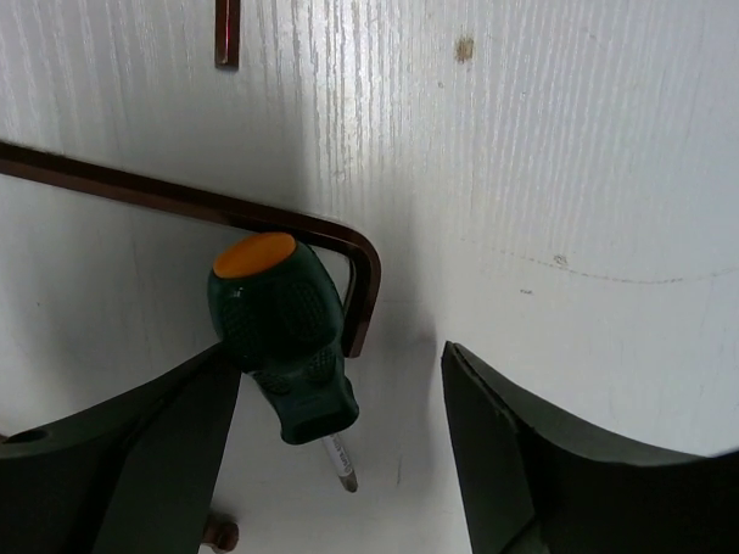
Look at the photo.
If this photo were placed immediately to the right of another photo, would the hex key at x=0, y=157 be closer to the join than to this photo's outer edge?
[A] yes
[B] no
A
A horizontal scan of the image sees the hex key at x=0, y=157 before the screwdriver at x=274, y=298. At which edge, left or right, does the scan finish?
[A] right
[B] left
A
